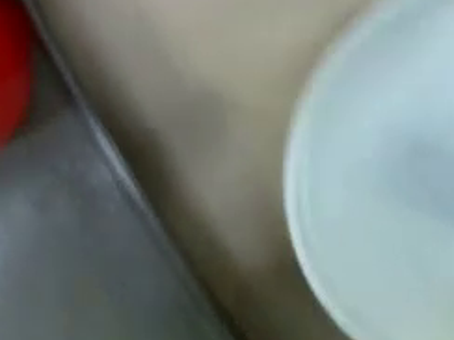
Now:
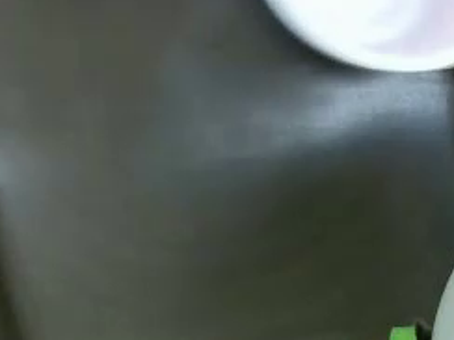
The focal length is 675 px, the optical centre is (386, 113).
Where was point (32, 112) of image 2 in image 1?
out of view
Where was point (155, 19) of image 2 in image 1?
out of view
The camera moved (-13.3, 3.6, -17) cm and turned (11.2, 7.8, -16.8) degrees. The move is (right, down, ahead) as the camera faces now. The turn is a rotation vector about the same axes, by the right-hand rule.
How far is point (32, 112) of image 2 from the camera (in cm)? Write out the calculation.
Match in image 1: out of view, so can't triangulate
Estimated depth: about 29.2 cm
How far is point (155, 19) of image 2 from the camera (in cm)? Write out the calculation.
Match in image 1: out of view, so can't triangulate
Estimated depth: about 30.5 cm
